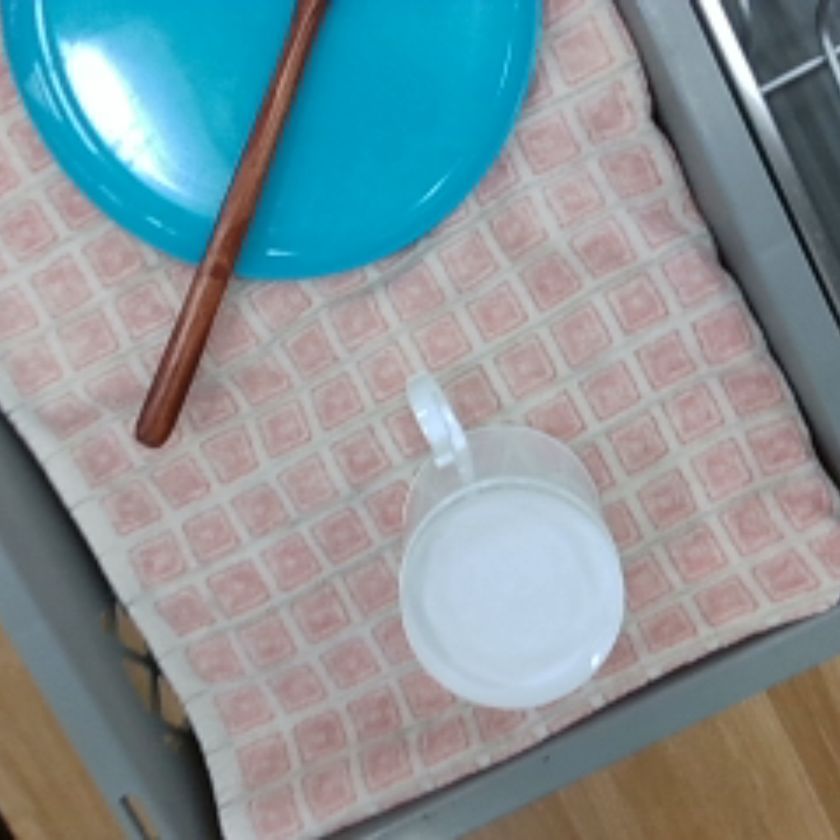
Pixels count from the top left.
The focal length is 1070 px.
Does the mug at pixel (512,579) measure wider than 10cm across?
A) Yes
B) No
B)
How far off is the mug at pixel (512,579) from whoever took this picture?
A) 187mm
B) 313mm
B)
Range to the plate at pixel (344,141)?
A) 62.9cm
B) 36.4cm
B)
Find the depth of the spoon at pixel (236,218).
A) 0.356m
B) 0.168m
A)
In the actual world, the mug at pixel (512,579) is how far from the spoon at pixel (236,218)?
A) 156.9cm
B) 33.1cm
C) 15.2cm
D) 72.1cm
C)
